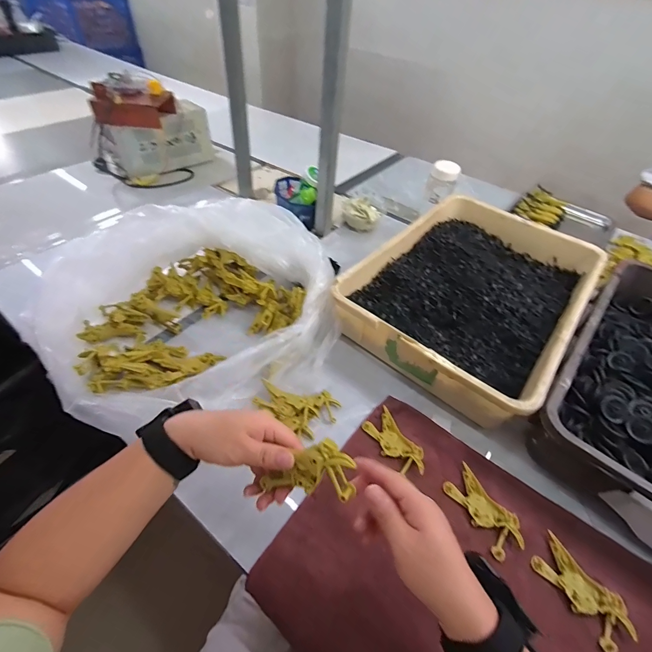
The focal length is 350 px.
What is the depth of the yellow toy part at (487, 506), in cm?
44.7
